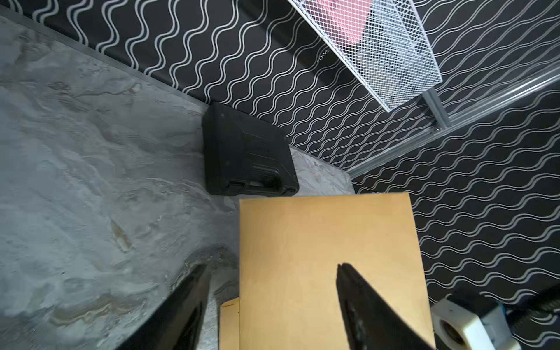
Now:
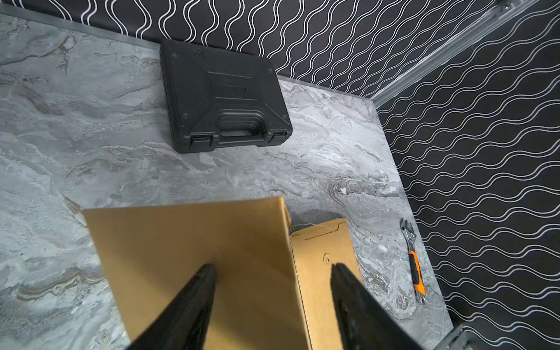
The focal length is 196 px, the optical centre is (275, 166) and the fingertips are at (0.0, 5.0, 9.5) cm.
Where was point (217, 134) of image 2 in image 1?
[247, 183]
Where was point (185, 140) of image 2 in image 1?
[224, 184]
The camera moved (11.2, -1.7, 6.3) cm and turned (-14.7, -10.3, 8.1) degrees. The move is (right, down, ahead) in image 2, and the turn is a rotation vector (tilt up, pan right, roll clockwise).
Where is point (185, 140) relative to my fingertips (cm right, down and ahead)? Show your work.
Same point in image 1: (224, 184)
Lens distortion: small
With the camera's turn undone = (224, 184) rotated by (14.7, 10.3, -8.1) degrees = (260, 138)
Shift in x = 260 - 185 = 75 px
Pixels from centre = 260 - 275 = -15 px
Depth = (focal length * move right - pixels from centre * move ahead) / shift = (196 * 11.2 - (-15) * 6.3) / 75 = (2195.2 - (-94.5)) / 75 = 2289.7 / 75 = 30.5 cm
Right of the camera ≈ -14.1 cm
Down from the camera ≈ -3.7 cm
From the fingertips = (right, down, depth) - fingertips = (-14.1, -3.7, 30.5) - (0.0, 5.0, 9.5) = (-14.1, -8.7, 21.0) cm
If I closed now, would that point be between the fingertips? no
